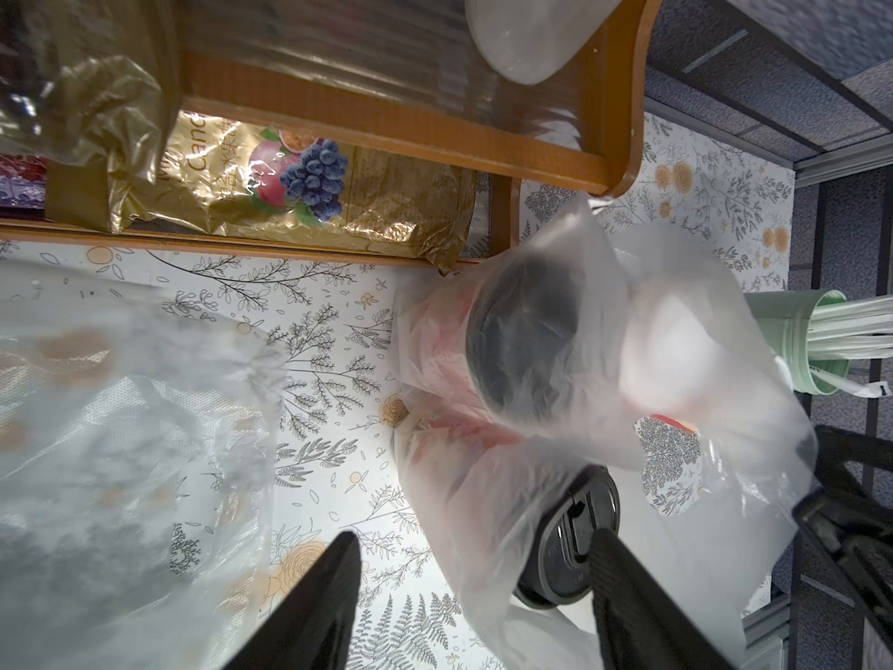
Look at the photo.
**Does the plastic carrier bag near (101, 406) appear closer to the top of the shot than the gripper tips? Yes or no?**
Yes.

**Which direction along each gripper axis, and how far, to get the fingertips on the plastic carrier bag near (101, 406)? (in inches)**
Move the gripper 9.7 in to the left, 2.6 in down and 5.6 in forward.

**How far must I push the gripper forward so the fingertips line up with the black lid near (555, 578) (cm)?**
That'd be 6.0 cm.

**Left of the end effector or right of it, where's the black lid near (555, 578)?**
Right, as far as I can tell.

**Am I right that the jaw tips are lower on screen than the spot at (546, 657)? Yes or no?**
No.

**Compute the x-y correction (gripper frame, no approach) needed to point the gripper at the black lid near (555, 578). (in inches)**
To line the gripper up with the black lid near (555, 578) in its own frame, it should move 1.8 in to the right and 4.3 in down.

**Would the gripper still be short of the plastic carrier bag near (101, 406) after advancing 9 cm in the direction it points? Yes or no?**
yes

